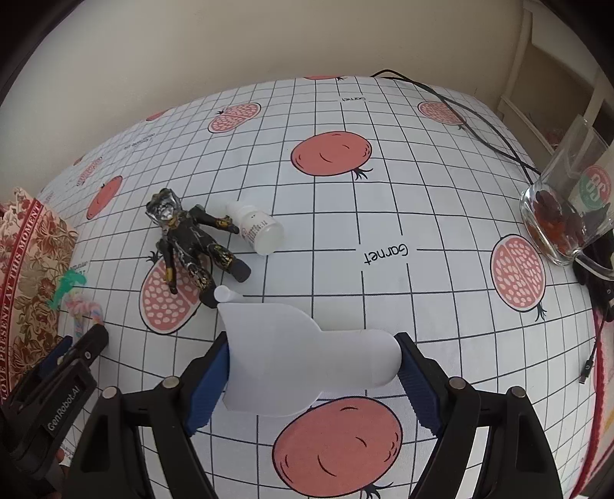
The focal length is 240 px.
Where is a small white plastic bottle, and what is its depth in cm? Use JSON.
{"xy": [263, 233], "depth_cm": 13.1}
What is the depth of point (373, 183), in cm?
16.7
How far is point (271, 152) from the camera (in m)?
0.191
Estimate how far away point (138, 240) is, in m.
0.168
